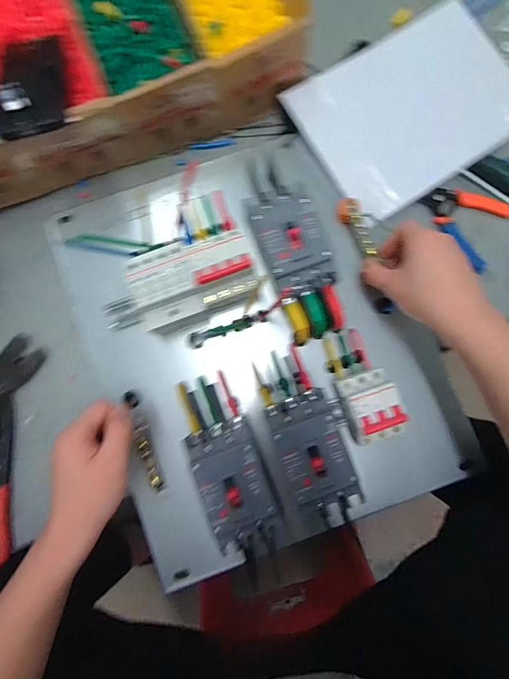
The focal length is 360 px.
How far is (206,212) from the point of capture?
1.544ft

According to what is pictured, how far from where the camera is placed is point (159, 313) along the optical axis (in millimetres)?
423

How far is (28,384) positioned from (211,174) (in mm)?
364

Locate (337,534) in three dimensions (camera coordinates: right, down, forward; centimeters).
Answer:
(19.0, 44.5, 82.6)

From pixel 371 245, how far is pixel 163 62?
373 millimetres

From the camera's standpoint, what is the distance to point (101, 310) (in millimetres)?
473

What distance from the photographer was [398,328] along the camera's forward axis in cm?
47.3

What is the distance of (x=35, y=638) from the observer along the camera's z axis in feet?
1.021

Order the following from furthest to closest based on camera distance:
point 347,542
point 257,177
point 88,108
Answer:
point 347,542, point 257,177, point 88,108

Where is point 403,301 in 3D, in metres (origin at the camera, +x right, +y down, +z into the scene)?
(0.158, -0.040, 0.386)

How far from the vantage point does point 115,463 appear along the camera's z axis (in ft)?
1.127

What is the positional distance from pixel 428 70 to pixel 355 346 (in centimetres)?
40.8

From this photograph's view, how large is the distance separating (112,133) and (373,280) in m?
0.354

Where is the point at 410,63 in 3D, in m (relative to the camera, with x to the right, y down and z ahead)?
(0.221, -0.390, 0.513)

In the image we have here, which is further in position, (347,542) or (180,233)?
(347,542)

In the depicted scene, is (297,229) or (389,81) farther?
(389,81)

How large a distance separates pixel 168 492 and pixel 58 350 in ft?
0.766

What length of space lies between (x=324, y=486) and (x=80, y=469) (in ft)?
0.795

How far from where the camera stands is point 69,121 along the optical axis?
40.0cm

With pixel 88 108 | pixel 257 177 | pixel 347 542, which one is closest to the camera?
pixel 88 108

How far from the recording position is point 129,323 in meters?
0.469

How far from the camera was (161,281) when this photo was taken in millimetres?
407

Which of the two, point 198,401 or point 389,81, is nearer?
point 198,401
